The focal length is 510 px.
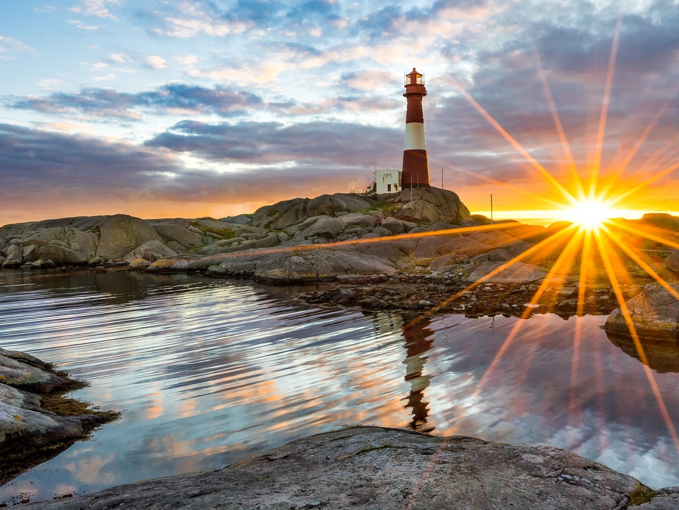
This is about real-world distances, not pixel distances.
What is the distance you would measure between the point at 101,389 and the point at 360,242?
124ft

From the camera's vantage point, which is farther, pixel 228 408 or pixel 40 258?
pixel 40 258

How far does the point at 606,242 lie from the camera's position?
44.8 metres

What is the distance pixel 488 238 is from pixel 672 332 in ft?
89.5

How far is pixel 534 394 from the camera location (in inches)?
520

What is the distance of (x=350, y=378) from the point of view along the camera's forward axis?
1480cm

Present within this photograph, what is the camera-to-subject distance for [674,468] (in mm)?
8994

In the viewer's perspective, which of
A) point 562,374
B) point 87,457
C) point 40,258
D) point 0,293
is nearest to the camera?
point 87,457

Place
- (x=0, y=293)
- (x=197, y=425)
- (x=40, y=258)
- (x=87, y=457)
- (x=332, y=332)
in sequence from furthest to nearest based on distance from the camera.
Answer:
1. (x=40, y=258)
2. (x=0, y=293)
3. (x=332, y=332)
4. (x=197, y=425)
5. (x=87, y=457)

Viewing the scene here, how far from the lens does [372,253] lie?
158ft

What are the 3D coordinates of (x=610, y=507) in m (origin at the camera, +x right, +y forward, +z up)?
(3.10, 5.84, -2.87)

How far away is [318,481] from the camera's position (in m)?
6.53

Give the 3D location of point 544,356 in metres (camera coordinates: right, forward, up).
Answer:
(6.87, 17.01, -3.38)

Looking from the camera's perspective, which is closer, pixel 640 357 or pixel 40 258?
pixel 640 357

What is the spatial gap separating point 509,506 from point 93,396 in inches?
438

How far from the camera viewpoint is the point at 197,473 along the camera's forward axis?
7402 mm

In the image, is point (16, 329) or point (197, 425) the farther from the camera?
point (16, 329)

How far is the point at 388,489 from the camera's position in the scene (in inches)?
244

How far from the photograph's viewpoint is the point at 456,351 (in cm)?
1800

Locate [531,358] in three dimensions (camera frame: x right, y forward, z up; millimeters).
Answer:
(6311, 16719, -3390)

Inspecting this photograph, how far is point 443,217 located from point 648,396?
63104 mm

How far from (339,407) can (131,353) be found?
9.56 metres

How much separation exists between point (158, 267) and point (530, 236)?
1568 inches
